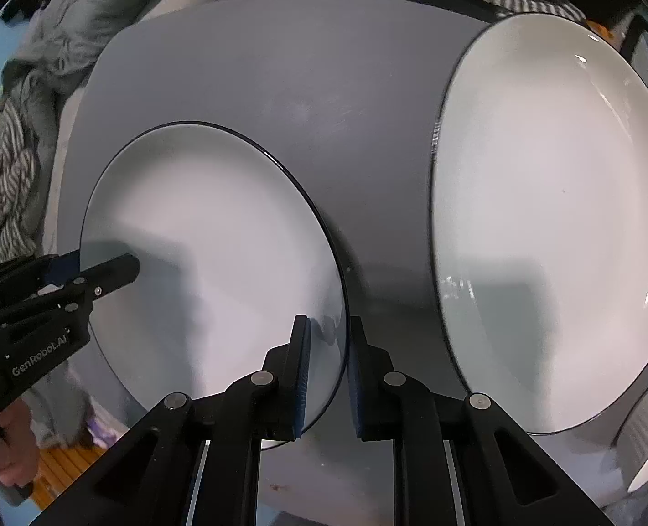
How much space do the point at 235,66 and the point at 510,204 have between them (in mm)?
170

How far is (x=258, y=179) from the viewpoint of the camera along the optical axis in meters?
0.11

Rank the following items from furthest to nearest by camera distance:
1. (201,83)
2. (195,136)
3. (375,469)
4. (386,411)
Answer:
1. (375,469)
2. (201,83)
3. (195,136)
4. (386,411)

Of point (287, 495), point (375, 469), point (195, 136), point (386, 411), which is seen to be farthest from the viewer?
point (287, 495)

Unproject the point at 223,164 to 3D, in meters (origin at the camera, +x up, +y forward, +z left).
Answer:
(0.043, 0.112, 0.044)

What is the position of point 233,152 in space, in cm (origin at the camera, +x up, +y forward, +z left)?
(4.6, 10.6, 3.7)

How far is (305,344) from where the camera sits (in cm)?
9.8

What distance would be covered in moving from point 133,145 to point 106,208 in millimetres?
45

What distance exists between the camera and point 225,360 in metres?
0.15

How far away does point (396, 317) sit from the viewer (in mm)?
140

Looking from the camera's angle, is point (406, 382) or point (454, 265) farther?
point (454, 265)

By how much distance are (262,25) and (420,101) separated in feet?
0.36

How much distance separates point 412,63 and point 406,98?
0.91 inches

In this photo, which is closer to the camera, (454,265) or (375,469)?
(454,265)

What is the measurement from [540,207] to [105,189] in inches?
8.85

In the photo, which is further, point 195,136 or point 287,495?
point 287,495

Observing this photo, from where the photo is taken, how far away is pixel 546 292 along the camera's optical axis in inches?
4.35

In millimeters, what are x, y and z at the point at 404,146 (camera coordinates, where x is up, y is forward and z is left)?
(57, 125, -40)

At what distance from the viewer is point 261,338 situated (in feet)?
0.45

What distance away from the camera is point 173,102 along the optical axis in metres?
0.14

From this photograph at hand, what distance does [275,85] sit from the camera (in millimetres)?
131

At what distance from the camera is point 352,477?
16.7cm

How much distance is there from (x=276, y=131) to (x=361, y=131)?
4.5 centimetres
